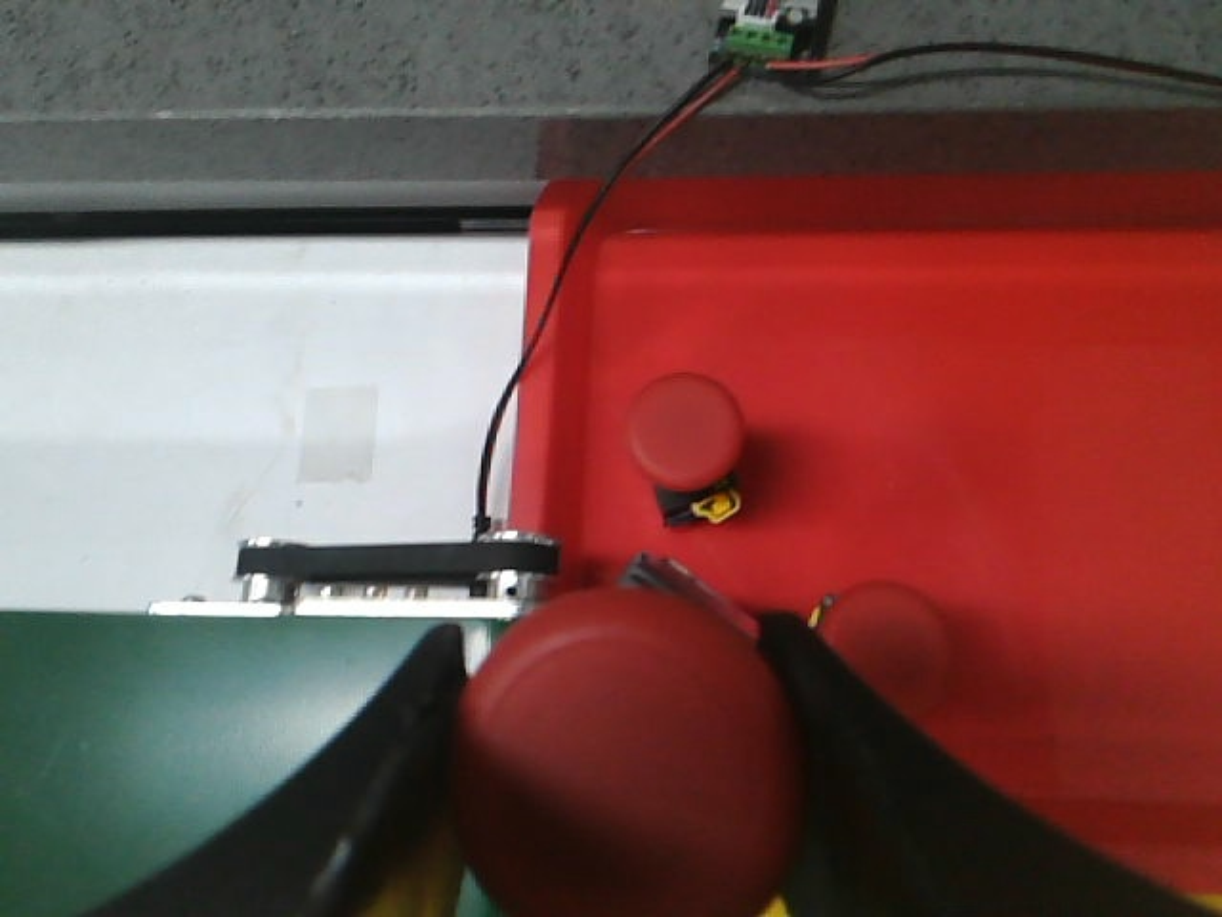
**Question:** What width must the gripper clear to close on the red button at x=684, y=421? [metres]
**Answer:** 0.035 m

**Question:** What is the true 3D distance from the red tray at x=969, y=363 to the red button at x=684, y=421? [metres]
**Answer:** 0.139 m

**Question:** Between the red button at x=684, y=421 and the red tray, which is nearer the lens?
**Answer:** the red button

